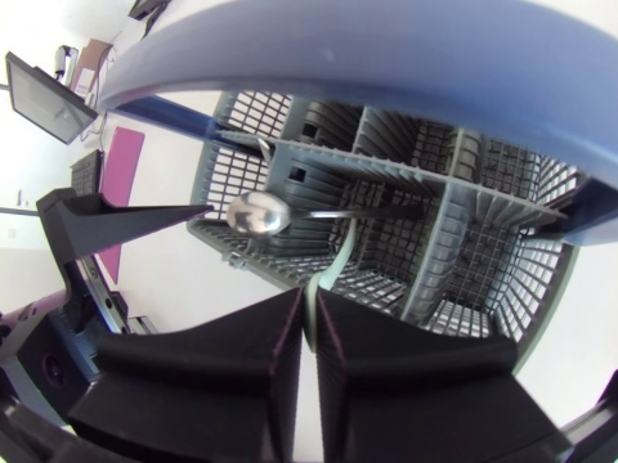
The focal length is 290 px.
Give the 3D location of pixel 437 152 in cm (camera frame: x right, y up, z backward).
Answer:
(10.0, 6.1, -20.6)

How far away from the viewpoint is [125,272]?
538mm

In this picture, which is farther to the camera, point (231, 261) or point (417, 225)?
point (417, 225)

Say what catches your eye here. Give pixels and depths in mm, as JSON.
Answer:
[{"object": "metal spoon bowl", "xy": [258, 212], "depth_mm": 169}]

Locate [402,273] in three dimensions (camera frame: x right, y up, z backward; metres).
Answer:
(0.073, -0.034, -0.222)

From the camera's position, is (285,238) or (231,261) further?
(285,238)

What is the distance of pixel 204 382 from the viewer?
0.040 metres

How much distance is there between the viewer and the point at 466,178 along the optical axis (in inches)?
4.92

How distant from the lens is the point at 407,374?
0.130 ft

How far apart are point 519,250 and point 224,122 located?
0.233 meters

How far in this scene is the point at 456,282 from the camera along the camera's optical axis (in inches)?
7.95

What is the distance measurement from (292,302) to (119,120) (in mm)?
828

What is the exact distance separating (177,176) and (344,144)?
1.065 feet

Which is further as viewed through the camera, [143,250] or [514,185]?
[143,250]

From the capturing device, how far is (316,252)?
0.228 m

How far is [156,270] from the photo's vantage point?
1.488ft

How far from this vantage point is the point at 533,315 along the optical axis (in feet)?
0.303

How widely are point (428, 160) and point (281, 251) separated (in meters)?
0.132
